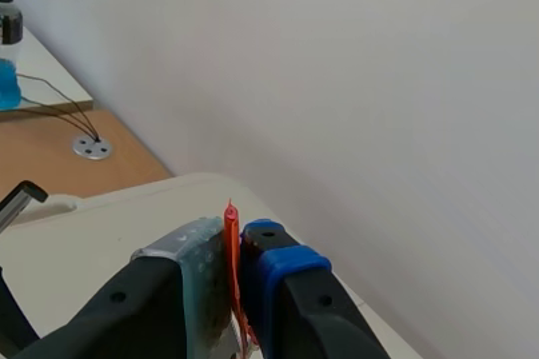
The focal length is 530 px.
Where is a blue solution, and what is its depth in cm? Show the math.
Position in the image: (0, 88)
Endpoints: (1, 59), (1, 108)
Span in pixels = 108 - 59 = 49 px
Real span ≈ 9.4 cm
Depth = focal length · real span / span in pixels = 530 · 9.4 / 49 = 101.7 cm
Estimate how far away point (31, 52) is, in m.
1.177
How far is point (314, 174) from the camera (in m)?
0.791
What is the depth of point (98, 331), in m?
0.078
